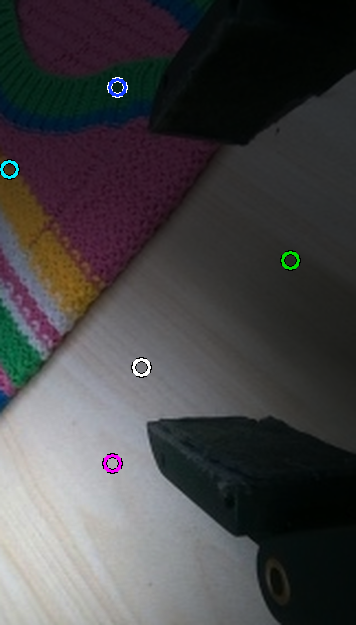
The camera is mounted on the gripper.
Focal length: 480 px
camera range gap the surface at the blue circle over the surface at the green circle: 2.5 centimeters
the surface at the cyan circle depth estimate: 17.4 centimeters
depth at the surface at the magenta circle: 14.4 centimeters
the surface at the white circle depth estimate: 14.6 centimeters
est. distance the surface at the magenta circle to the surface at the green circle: 8.0 centimeters
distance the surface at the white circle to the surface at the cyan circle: 9.1 centimeters
